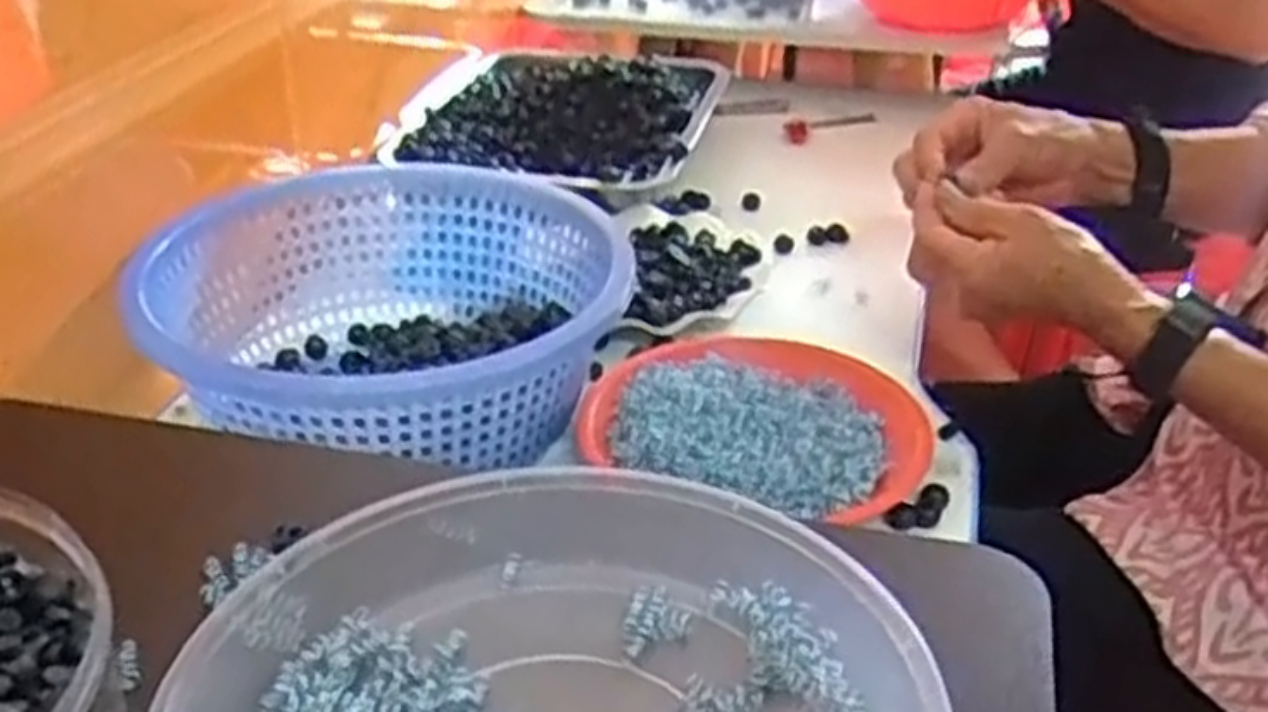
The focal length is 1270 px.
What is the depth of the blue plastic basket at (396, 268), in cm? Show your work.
Edges: (129, 258), (605, 332)
Real span ≈ 28.2 cm
Span in the image = √((605 - 129)² + (332 - 258)²) = 482 px
Distance = focal length × real span / span in the image = 1270 × 28.2 / 482 = 74.3 cm
